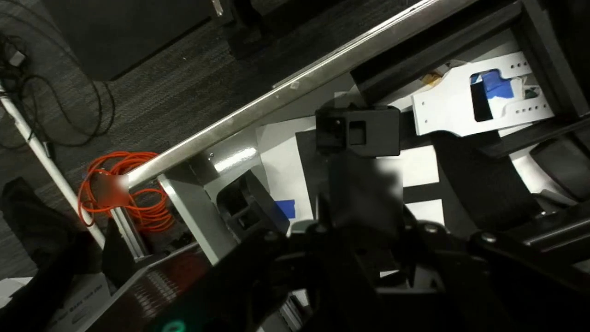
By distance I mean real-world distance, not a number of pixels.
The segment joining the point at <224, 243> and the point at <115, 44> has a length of 9.8 in.
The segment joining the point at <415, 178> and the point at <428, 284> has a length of 11.1 in.
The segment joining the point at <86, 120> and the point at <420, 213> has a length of 47.5 in.
